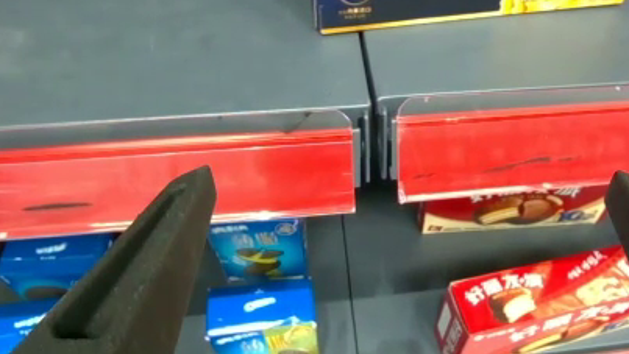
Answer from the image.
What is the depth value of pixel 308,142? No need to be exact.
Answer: I'd estimate 8in.
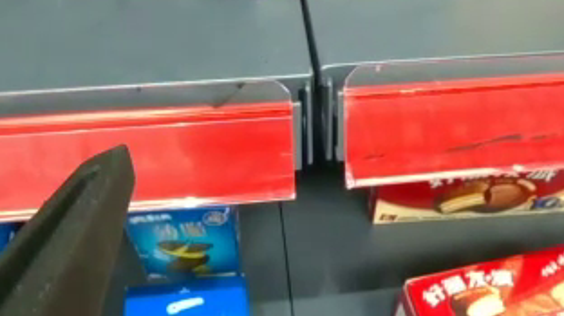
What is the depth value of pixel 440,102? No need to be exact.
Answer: I'd estimate 8in.
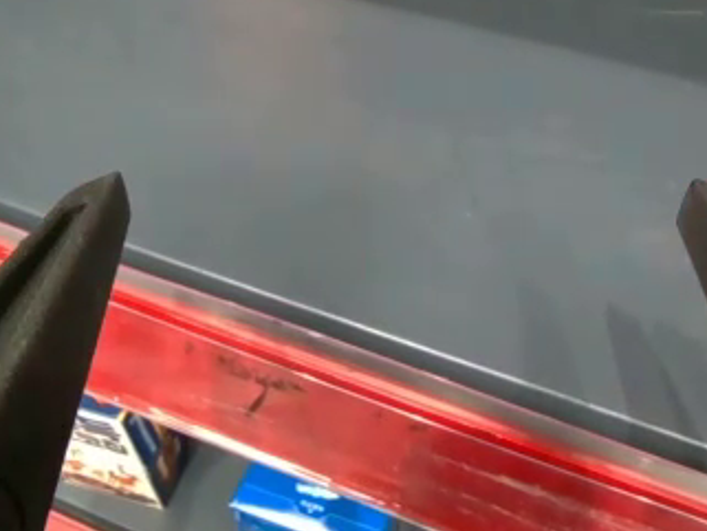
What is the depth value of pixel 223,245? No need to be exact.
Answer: I'd estimate 7in.
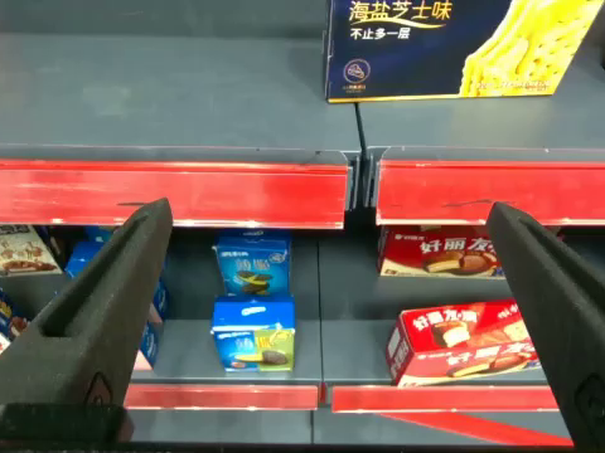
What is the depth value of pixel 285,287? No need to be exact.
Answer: I'd estimate 23in.
